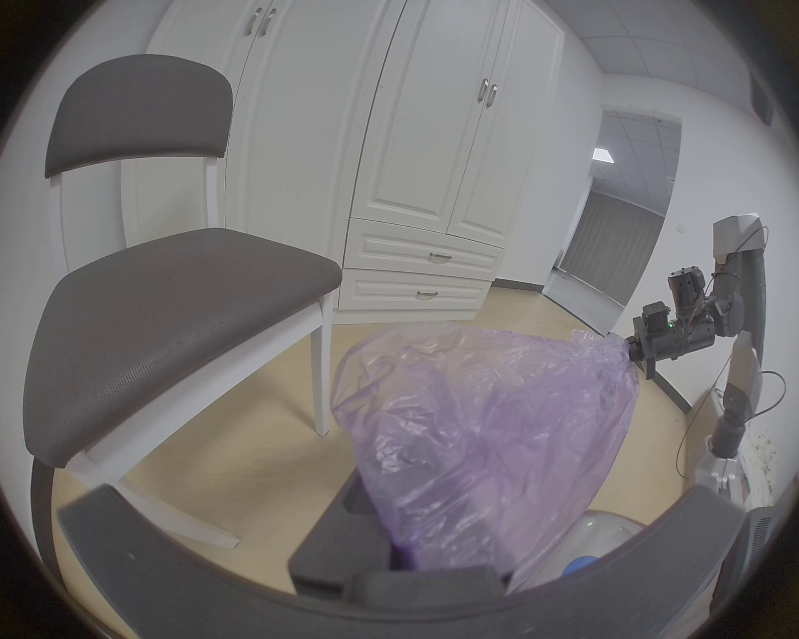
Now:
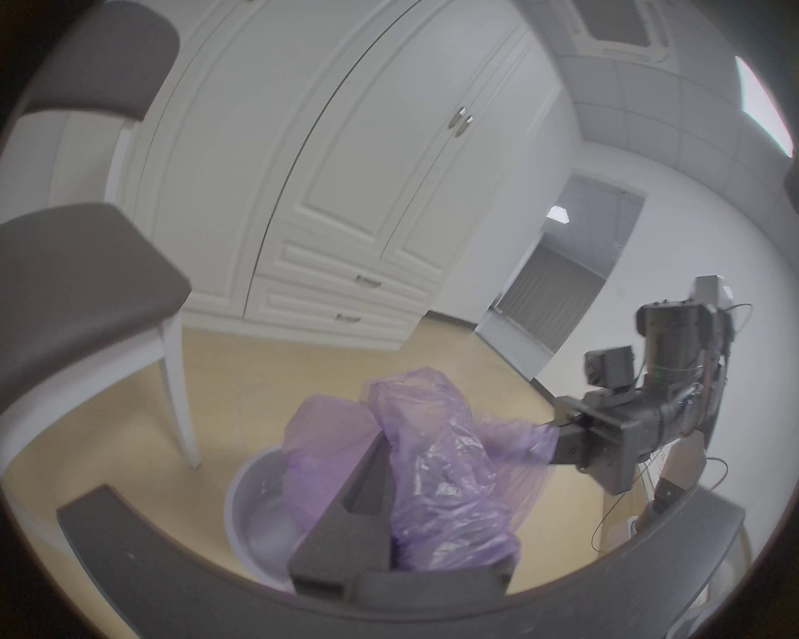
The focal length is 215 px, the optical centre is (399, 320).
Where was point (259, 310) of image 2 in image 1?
[351, 300]
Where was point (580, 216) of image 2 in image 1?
[624, 153]
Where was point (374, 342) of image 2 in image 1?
[452, 313]
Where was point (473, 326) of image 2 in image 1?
[540, 288]
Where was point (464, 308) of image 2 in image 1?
[528, 273]
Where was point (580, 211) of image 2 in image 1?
[623, 148]
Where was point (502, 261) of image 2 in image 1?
[557, 216]
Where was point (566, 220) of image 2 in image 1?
[611, 160]
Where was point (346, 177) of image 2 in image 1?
[404, 169]
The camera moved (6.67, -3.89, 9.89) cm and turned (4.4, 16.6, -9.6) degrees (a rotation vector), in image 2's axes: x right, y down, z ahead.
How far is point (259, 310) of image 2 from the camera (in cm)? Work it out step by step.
Match in image 1: (351, 300)
Lens distortion: too large to triangulate
Depth by eye ≈ 67.4 cm
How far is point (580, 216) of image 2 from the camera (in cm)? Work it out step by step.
Match in image 1: (624, 153)
Lens distortion: too large to triangulate
Depth by eye ≈ 322.1 cm
